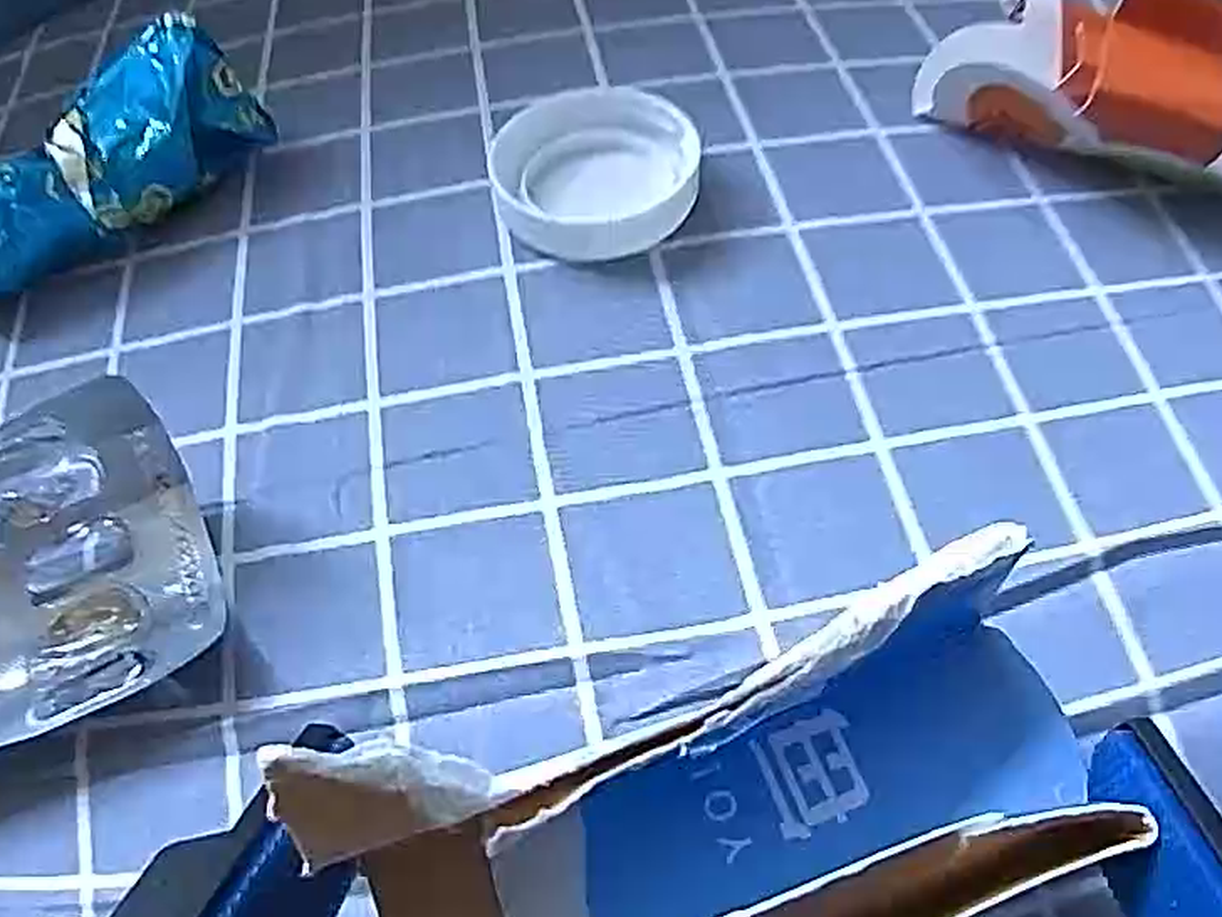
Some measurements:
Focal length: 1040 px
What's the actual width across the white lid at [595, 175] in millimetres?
The width of the white lid at [595, 175] is 39 millimetres.
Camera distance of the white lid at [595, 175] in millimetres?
Seen from the camera, the white lid at [595, 175] lies at a depth of 194 millimetres.
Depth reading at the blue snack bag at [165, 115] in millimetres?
In this image, the depth of the blue snack bag at [165, 115] is roughly 174 millimetres.
